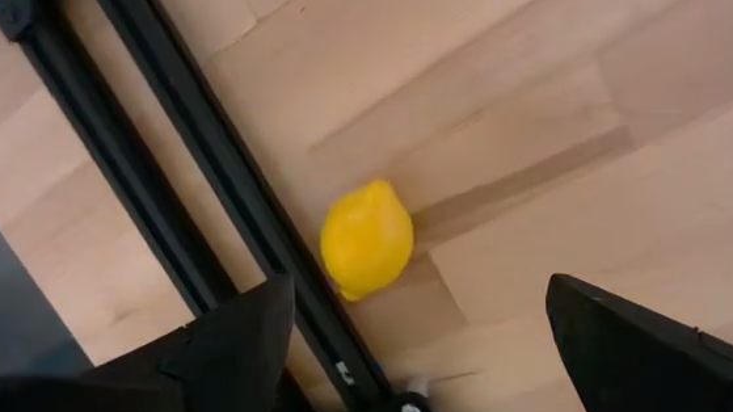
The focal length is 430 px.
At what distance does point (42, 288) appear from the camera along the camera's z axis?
0.816 feet

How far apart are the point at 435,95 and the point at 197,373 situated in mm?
157

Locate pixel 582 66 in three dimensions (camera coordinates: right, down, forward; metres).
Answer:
(0.091, -0.059, 0.178)

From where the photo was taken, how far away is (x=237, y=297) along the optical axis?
0.087 meters

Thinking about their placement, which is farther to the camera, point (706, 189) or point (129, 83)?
point (129, 83)

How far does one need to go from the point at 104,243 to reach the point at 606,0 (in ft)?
0.862

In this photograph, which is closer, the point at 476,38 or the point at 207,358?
the point at 207,358

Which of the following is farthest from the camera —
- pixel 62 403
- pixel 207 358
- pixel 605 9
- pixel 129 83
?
pixel 129 83

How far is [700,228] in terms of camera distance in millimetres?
184

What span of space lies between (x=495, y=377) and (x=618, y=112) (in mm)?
142

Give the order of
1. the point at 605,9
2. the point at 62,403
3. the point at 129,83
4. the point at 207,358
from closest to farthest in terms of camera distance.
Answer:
the point at 62,403 < the point at 207,358 < the point at 605,9 < the point at 129,83

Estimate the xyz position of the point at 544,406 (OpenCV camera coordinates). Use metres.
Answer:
(0.094, 0.105, 0.218)

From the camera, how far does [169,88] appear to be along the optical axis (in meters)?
0.200

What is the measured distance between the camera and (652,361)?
0.227ft

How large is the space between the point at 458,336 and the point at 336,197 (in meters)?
0.096

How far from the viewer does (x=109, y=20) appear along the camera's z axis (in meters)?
0.193

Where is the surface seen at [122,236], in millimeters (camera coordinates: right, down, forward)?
(-127, 16, 220)

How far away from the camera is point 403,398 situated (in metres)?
0.207

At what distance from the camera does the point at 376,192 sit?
183 millimetres

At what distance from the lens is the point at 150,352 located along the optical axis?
0.065 m

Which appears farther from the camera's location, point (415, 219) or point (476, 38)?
point (415, 219)

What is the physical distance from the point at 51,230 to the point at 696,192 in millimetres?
320

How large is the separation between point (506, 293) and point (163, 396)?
17.9 centimetres
